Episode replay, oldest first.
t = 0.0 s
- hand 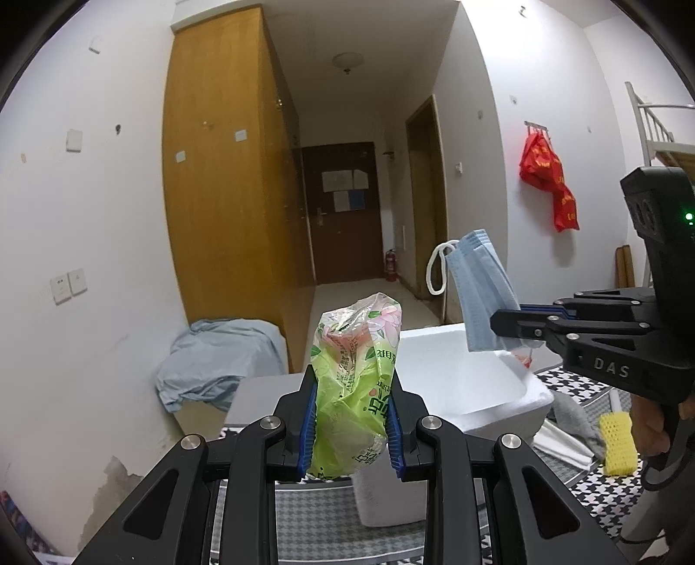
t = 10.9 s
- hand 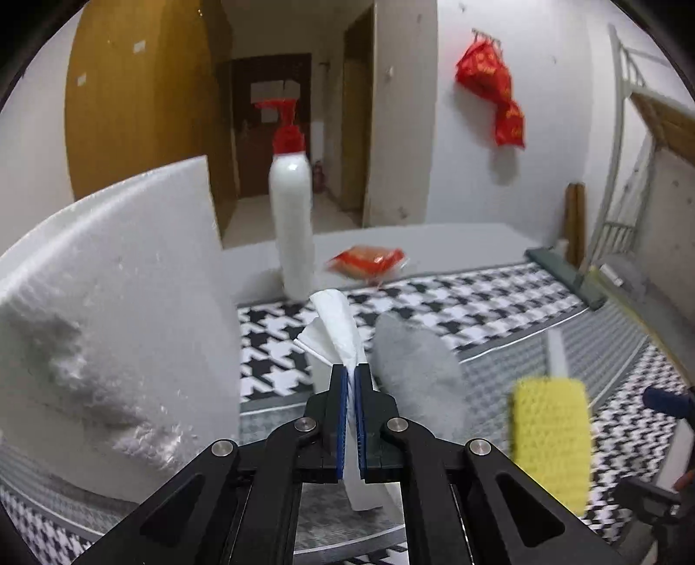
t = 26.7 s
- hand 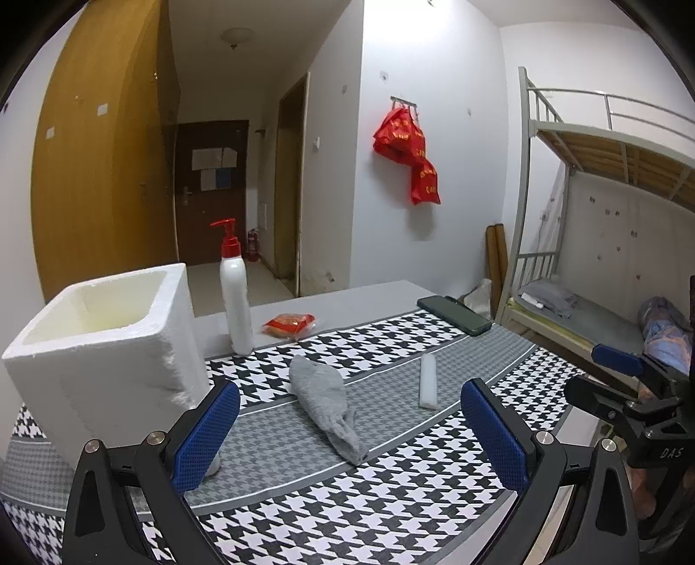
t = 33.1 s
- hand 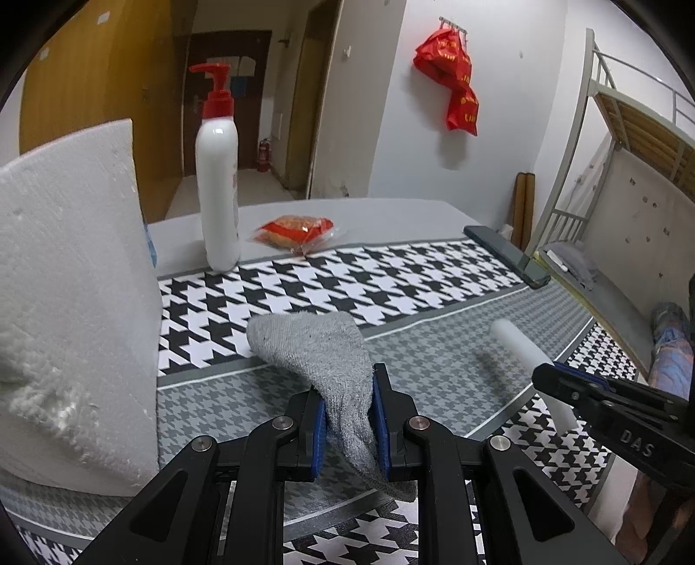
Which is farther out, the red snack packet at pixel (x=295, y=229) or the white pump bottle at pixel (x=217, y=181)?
The red snack packet.
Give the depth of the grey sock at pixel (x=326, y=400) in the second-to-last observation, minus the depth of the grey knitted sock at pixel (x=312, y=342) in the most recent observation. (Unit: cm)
15.3 centimeters.
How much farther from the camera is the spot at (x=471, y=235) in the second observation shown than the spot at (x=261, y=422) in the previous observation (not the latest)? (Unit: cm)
16.8 centimeters.
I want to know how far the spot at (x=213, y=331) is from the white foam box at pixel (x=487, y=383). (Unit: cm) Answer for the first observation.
~136.5 centimeters.
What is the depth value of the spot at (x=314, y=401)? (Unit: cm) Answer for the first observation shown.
~9.6 centimeters.
